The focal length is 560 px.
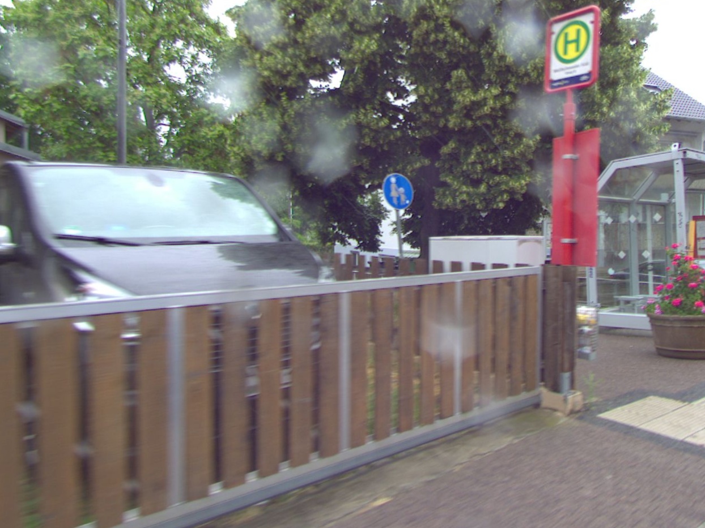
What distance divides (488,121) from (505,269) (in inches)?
274

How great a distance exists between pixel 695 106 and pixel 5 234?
98.4ft

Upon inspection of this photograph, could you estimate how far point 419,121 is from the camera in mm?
12099

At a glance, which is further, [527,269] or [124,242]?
[527,269]

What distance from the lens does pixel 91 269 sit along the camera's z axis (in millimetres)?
2716

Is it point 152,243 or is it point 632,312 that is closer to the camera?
point 152,243

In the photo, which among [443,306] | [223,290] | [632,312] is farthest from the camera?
[632,312]

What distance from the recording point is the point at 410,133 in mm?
11763

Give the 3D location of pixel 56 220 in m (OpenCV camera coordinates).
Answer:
(-1.63, -0.23, 3.20)

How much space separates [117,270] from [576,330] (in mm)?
7400

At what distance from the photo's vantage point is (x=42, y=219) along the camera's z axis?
3.36 metres

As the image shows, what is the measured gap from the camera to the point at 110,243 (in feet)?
9.15

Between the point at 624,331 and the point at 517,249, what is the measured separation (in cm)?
439

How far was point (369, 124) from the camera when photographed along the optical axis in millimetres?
10652

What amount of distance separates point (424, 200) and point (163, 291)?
36.3ft

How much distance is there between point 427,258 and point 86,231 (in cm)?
318

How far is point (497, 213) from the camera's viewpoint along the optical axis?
13.5 m

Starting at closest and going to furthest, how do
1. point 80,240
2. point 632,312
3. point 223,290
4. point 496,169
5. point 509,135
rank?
point 223,290
point 80,240
point 632,312
point 509,135
point 496,169

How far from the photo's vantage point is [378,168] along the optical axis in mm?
11411

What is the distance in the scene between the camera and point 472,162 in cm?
1004

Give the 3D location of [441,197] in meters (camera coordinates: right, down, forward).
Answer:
(1.68, -1.22, 10.46)

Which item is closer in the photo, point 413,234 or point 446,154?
point 446,154

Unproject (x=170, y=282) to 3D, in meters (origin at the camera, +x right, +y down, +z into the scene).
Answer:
(-0.86, 0.08, 2.73)
